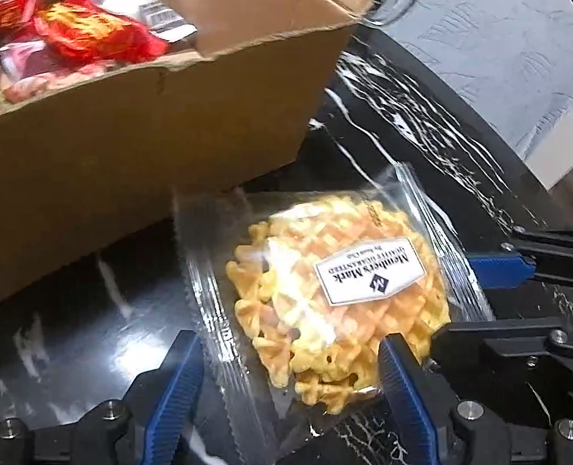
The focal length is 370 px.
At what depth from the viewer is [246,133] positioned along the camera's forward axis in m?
0.138

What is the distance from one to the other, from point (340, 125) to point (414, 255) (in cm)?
12.3

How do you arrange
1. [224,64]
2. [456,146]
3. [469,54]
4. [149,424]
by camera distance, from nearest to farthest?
[149,424] < [224,64] < [456,146] < [469,54]

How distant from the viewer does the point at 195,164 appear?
131 mm

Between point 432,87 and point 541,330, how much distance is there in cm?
27.9

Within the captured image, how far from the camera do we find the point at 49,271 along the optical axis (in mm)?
121

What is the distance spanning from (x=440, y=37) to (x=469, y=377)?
0.621 m

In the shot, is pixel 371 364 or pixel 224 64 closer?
pixel 224 64

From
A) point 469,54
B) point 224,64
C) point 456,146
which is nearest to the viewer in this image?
point 224,64

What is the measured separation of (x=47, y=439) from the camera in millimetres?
61

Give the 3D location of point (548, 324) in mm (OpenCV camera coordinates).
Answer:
(97, 33, 107)

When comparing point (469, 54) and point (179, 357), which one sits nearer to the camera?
point (179, 357)

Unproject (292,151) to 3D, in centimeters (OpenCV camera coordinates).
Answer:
(0.3, -4.2, 18.5)

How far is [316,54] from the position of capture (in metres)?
0.124

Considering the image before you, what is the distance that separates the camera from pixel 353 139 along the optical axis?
225 millimetres

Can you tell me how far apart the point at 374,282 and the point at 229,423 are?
0.073 metres

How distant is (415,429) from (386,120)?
221 mm

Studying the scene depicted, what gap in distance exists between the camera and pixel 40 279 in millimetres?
120

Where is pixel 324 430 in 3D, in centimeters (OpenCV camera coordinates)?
(1.5, 7.6, 12.4)

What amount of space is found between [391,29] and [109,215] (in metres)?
0.668

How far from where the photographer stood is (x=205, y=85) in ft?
0.314

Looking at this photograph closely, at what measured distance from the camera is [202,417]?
0.116 meters

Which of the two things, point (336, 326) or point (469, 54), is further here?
point (469, 54)
